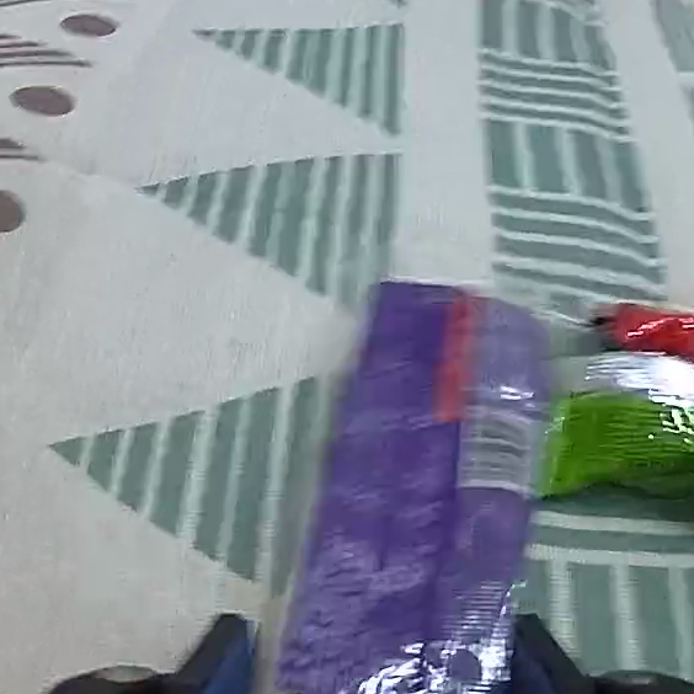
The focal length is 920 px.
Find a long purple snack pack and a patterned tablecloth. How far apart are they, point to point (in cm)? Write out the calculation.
Long purple snack pack: at (412, 507), depth ≈ 15.1 cm
Patterned tablecloth: at (271, 3), depth ≈ 30.3 cm
Gap across the image ≈ 16.9 cm
Depth gap = 30.3 - 15.1 = 15.2 cm
Total distance = sqrt(gap across the image^2 + depth gap^2) = sqrt(16.9^2 + 15.2^2) = 22.7 cm
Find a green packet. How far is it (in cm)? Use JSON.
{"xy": [646, 446], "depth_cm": 20.2}
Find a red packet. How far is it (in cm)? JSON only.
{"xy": [689, 335], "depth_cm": 22.4}
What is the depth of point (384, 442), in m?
0.16
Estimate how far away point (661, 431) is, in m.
0.20
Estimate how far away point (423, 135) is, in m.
0.28
